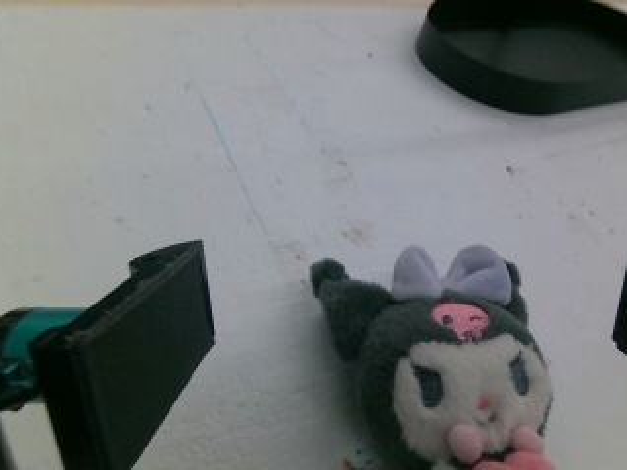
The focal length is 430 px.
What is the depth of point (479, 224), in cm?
24.6
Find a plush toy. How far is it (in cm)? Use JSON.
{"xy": [449, 365], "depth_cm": 12.9}
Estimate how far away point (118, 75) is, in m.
0.27
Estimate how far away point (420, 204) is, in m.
0.25
